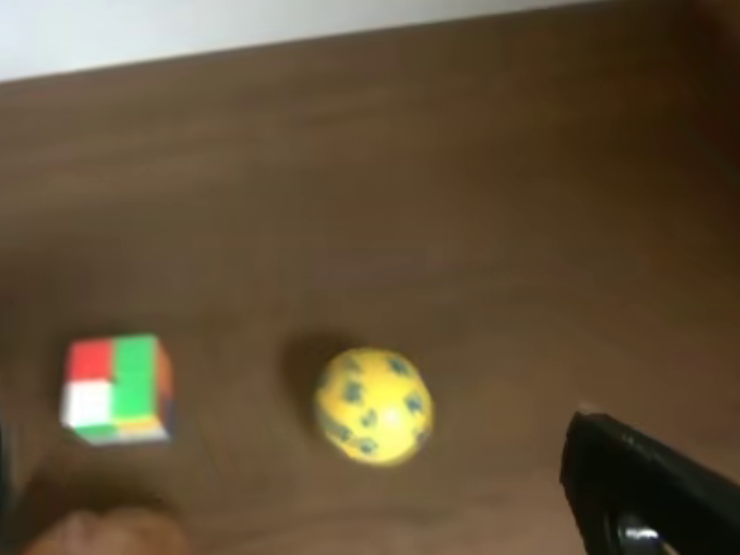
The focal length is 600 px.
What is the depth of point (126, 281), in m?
0.43
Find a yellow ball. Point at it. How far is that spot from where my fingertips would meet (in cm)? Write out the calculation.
Where the fingertips would meet: at (290, 440), depth ≈ 9.5 cm
Yellow ball: at (373, 401), depth ≈ 32.6 cm
Ahead = object depth − fingertip depth = 32.6 − 9.5 = 23.1 cm
Right of the fingertips ≈ 4.5 cm
Down from the fingertips ≈ 6.3 cm
Total distance = √(ahead² + right² + down²) = √(23.1² + 4.5² + 6.3²) = 24.4 cm
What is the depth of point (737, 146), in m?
0.51
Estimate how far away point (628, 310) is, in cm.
42.5
